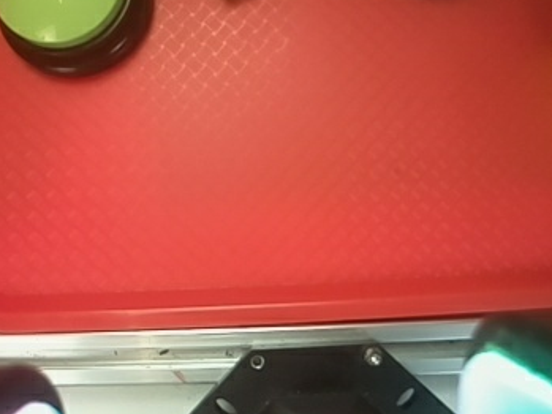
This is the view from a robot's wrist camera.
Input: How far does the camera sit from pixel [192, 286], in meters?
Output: 0.287 meters
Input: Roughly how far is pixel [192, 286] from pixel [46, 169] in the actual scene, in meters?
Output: 0.104 meters
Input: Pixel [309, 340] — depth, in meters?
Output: 0.279 meters
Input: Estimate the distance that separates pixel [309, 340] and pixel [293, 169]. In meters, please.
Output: 0.093 meters
